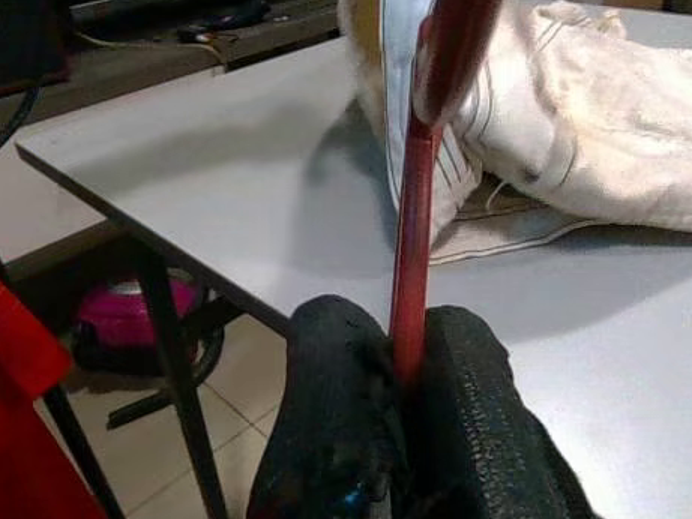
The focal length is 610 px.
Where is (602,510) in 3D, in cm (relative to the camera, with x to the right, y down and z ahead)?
(8.9, 8.7, 20.9)

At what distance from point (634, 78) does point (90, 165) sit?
0.412 meters

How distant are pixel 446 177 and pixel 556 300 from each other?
0.269 feet

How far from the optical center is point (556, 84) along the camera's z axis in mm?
462

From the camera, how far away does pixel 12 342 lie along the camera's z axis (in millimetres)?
439

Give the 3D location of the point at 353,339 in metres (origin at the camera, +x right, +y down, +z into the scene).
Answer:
(0.001, 0.010, 0.078)

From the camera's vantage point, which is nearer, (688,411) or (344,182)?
(688,411)

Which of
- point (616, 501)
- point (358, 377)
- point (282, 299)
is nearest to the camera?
point (358, 377)

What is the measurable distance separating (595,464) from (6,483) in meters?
0.460

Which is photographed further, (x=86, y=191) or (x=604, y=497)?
(x=86, y=191)

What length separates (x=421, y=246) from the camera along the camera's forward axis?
83 millimetres

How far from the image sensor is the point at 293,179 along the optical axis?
43.1 cm

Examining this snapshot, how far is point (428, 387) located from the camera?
7.4 centimetres

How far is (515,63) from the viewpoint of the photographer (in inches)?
12.59

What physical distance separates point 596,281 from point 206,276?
213 millimetres

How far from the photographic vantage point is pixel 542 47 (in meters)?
0.491

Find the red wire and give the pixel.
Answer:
(412,263)

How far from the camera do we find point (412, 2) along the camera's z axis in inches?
11.02
